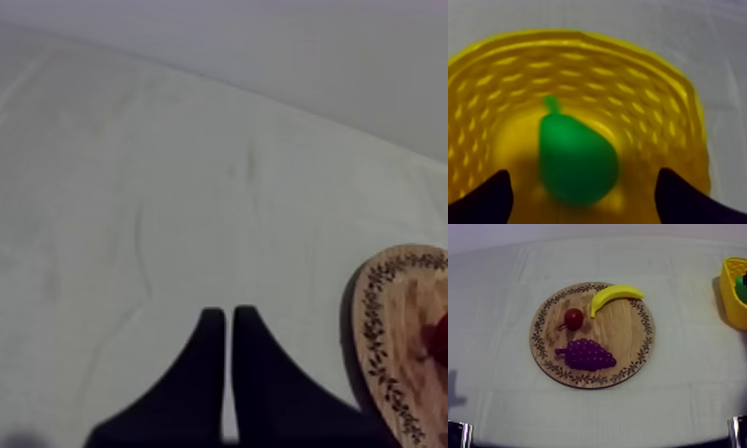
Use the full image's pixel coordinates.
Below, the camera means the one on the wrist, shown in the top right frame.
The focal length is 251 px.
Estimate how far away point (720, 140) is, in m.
0.27
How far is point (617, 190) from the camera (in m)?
0.23
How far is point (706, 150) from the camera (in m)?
0.15
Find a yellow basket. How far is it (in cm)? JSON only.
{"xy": [563, 40], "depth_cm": 16.3}
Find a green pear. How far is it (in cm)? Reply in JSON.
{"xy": [576, 161], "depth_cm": 22.4}
